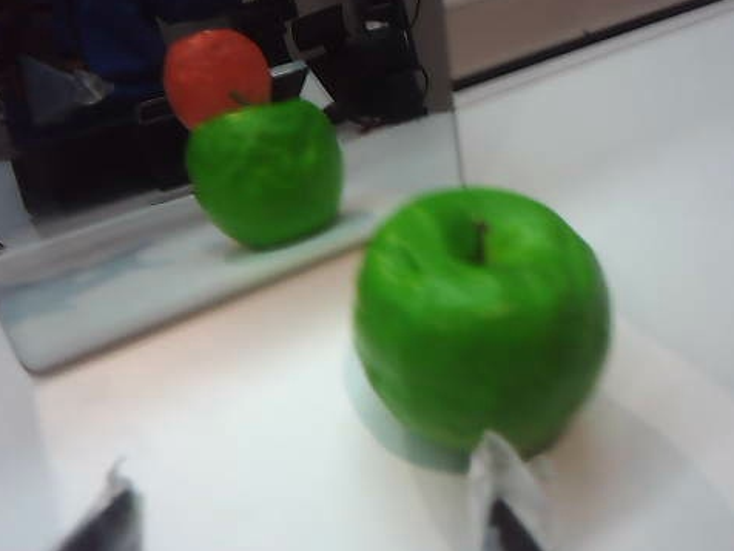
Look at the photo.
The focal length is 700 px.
How much jaw opening does the apple @ (481, 317) require? A rough figure will do. Reply in plain English.
=> In reality, the apple @ (481, 317) is 0.08 metres wide.
Need depth of the apple @ (481, 317) from the camera. A rough figure will do. Reply in plain English.
=> The camera depth at the apple @ (481, 317) is 0.19 metres.
